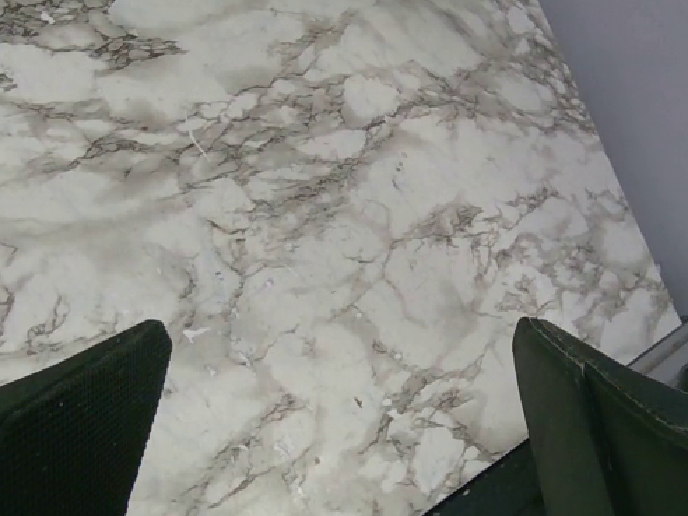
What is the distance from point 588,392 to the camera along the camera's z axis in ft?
0.338

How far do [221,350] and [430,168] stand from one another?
27.7 centimetres

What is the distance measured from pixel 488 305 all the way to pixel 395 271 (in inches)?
4.32

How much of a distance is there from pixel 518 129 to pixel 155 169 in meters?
0.430

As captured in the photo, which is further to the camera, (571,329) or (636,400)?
(571,329)

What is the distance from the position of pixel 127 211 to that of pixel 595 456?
1.119 feet

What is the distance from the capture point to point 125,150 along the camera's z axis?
0.395 meters

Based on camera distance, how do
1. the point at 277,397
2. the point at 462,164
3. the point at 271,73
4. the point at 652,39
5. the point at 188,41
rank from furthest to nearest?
1. the point at 652,39
2. the point at 462,164
3. the point at 271,73
4. the point at 188,41
5. the point at 277,397

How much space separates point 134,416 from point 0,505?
4.8 centimetres

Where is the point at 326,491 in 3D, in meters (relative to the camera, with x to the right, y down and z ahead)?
(-0.011, 0.154, 0.400)

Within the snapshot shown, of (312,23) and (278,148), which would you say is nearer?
(278,148)

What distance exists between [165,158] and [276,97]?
0.117 m

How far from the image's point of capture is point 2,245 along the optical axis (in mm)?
336

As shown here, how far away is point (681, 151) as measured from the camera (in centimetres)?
75.1

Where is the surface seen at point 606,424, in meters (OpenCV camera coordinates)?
(0.042, 0.027, 0.095)

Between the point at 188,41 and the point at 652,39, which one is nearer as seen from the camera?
the point at 188,41

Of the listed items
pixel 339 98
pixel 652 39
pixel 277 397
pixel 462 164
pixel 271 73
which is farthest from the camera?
pixel 652 39

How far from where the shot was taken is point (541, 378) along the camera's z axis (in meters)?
0.128

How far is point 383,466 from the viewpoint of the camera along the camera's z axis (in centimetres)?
43.2

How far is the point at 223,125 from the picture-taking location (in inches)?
17.57

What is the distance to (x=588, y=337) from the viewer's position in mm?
625

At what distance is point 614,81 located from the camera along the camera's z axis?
0.791 m

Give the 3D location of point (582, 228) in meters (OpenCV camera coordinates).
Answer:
(0.276, -0.034, 0.690)
